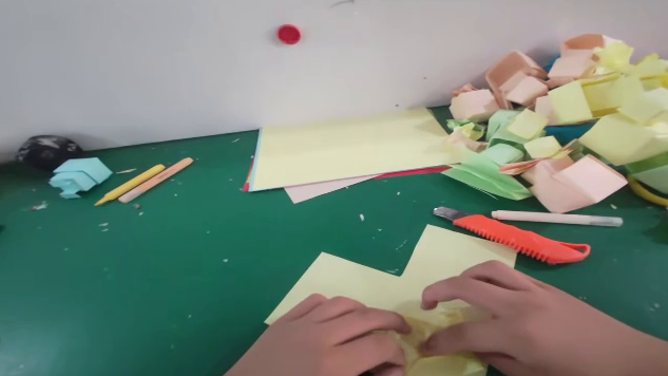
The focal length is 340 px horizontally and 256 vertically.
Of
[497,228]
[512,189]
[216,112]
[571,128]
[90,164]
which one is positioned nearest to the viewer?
[497,228]

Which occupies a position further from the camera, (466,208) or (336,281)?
(466,208)

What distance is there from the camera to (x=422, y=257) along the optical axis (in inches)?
13.18

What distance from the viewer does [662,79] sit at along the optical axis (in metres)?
0.336

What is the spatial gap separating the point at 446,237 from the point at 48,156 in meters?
0.602

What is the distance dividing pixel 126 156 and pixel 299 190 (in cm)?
34.2

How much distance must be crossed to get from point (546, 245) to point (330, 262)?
0.679 feet

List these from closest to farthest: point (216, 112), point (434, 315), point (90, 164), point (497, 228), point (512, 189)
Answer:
1. point (434, 315)
2. point (497, 228)
3. point (512, 189)
4. point (90, 164)
5. point (216, 112)

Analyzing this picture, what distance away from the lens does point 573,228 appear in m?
0.333

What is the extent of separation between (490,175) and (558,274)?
152 millimetres

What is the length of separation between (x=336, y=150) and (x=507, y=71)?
317 mm

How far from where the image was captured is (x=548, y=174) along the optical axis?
33.4 cm

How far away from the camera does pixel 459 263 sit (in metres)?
0.324

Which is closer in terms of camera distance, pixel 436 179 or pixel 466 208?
pixel 466 208

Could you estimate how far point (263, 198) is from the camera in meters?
0.451

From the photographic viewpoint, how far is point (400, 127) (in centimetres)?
55.0

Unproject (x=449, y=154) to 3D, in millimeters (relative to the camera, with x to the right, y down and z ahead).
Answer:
(164, -62, 463)

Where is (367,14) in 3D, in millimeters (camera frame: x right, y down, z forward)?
(59, -395, 551)

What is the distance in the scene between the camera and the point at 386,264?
336 mm

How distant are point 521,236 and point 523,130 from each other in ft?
0.561

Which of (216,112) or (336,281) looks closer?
(336,281)

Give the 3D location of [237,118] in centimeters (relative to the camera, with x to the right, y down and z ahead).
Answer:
(-16.7, -16.3, 59.4)

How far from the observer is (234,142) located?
0.582 meters
